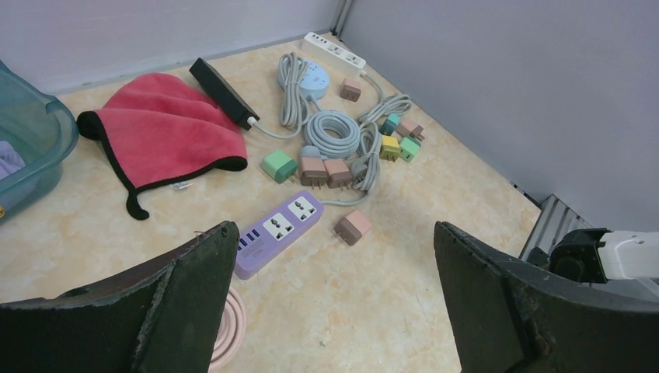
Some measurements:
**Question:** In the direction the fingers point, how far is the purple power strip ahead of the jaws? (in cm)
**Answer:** 19.2 centimeters

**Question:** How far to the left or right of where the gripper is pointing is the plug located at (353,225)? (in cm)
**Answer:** 2.8 centimeters to the right

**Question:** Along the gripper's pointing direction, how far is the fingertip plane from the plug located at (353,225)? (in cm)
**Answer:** 20.8 centimeters

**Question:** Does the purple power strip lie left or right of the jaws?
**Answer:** left

